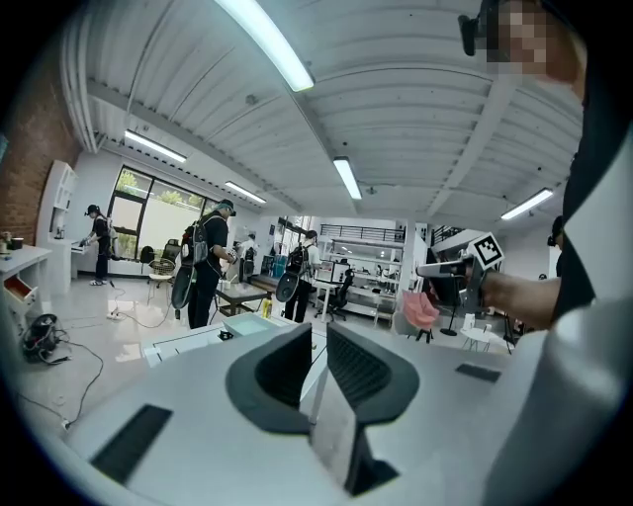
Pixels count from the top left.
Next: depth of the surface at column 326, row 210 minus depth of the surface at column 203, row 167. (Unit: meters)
1.75m
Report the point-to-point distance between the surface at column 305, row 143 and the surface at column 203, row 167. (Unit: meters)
2.61m
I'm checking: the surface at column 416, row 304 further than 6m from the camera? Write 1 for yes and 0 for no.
0
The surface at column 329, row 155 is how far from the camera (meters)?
1.88m
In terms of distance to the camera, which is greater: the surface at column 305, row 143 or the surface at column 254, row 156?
The surface at column 254, row 156
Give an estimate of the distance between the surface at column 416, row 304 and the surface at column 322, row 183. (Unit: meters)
3.32m
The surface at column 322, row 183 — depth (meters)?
3.05m
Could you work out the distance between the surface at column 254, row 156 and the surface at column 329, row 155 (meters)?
1.45m
